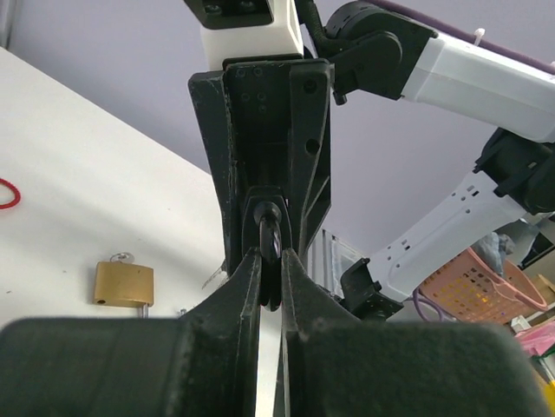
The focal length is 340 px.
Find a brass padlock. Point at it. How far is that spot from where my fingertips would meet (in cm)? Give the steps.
Where the fingertips would meet: at (270, 255), depth ≈ 14.9 cm
Brass padlock: at (124, 284), depth ≈ 39.7 cm
Ahead = object depth - fingertip depth = 39.7 - 14.9 = 24.8 cm
Right of the fingertips ≈ -17.9 cm
Down from the fingertips ≈ 6.6 cm
Total distance = sqrt(ahead^2 + right^2 + down^2) = sqrt(24.8^2 + (-17.9)^2 + 6.6^2) = 31.3 cm
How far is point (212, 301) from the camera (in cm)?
8.9
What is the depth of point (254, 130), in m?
0.216
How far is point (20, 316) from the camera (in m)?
0.326
